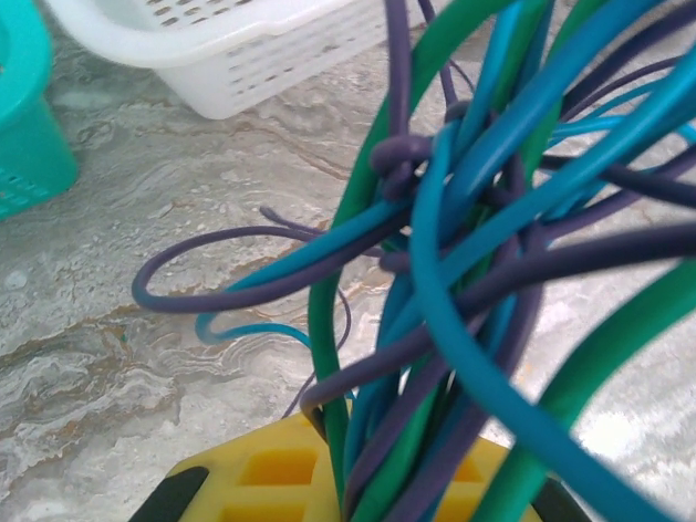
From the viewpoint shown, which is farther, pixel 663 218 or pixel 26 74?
pixel 663 218

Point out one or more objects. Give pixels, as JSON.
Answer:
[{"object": "cables", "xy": [432, 273]}]

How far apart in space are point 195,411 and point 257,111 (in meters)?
0.179

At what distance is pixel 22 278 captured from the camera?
0.231 metres

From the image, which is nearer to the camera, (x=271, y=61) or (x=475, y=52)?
(x=271, y=61)

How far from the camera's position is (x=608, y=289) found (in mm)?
254

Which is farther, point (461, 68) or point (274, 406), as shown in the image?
point (461, 68)

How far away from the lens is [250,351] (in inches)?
9.05

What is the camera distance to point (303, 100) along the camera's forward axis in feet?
0.900

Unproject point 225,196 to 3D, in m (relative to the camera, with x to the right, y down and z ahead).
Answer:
(-0.071, -0.037, 0.252)

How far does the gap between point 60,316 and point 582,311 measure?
0.946ft

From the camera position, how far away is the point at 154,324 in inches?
9.05

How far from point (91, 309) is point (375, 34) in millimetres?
226

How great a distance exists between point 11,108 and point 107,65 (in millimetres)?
149

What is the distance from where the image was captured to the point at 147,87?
26.8 cm

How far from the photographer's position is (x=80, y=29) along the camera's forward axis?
5.88 inches

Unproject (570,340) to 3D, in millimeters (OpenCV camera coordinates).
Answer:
(127, 45, 244)

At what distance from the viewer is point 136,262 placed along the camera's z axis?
0.238 meters
